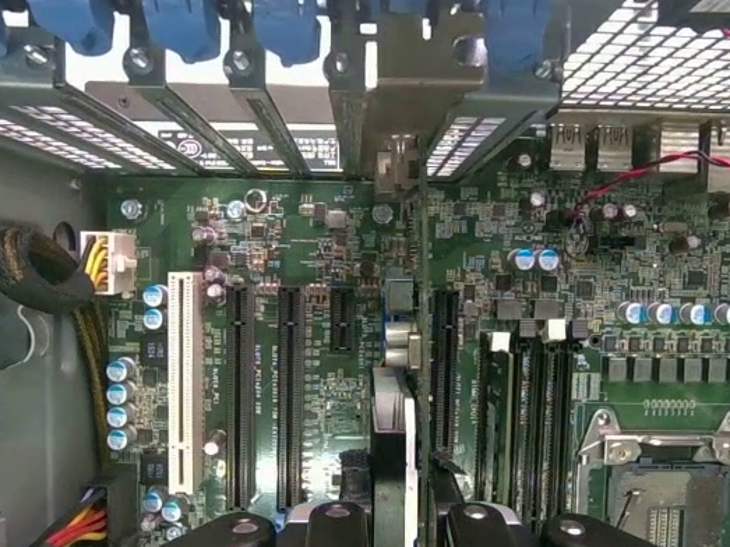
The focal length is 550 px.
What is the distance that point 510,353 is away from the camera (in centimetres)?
19.6

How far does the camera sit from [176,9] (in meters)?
0.10

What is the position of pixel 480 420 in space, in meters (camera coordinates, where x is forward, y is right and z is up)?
(0.221, 0.047, -0.060)

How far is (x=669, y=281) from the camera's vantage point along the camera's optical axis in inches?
8.75

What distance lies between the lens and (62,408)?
0.20 meters

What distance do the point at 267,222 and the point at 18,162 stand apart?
0.281ft

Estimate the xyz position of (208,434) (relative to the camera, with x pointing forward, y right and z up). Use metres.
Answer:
(0.219, -0.063, -0.065)

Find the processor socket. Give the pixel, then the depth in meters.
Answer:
(660, 494), 0.221 meters

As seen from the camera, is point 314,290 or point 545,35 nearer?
point 545,35

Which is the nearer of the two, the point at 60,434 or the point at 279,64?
the point at 279,64

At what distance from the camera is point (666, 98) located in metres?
0.17

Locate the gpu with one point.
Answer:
[395,516]

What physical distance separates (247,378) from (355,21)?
0.15 meters

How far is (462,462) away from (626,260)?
0.11 metres

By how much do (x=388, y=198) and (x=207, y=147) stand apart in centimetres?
7.2

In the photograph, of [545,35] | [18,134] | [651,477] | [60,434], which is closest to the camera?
[545,35]

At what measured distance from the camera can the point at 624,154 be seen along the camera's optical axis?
20.6 cm

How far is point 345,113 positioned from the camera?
134 millimetres

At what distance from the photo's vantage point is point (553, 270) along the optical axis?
22.2 cm
